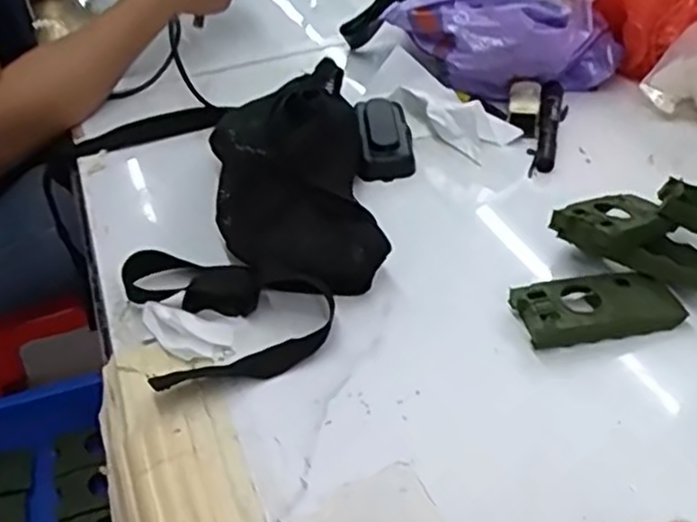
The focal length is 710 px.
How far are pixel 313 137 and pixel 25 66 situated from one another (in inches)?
13.45

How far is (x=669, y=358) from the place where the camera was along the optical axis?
0.440m

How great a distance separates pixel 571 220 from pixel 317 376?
0.661 ft

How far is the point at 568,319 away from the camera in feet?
1.471

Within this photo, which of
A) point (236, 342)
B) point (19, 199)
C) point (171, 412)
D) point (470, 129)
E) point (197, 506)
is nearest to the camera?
point (197, 506)

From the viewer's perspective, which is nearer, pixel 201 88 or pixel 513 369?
pixel 513 369

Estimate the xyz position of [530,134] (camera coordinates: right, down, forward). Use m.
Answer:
(0.164, -0.114, 0.650)

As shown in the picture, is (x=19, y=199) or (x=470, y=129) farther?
(x=19, y=199)

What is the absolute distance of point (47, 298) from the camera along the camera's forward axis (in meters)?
0.945

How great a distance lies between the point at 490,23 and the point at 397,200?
0.204 metres

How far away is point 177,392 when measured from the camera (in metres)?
0.433

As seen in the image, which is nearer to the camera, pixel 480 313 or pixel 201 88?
pixel 480 313

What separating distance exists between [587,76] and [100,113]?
19.49 inches

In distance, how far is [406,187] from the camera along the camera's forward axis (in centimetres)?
61.4

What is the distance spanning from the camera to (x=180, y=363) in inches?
17.82

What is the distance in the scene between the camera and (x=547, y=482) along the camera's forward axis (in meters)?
0.392

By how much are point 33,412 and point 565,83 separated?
595mm

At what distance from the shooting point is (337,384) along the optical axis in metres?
0.439

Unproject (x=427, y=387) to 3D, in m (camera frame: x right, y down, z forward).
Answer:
(0.049, 0.079, 0.436)

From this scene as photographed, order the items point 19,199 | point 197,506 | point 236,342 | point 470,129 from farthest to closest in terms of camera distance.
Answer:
point 19,199
point 470,129
point 236,342
point 197,506

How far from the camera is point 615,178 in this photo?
0.609 meters

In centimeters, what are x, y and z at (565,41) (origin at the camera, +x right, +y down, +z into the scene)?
(20.0, -20.2, 66.5)

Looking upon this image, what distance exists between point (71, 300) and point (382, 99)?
0.557 metres
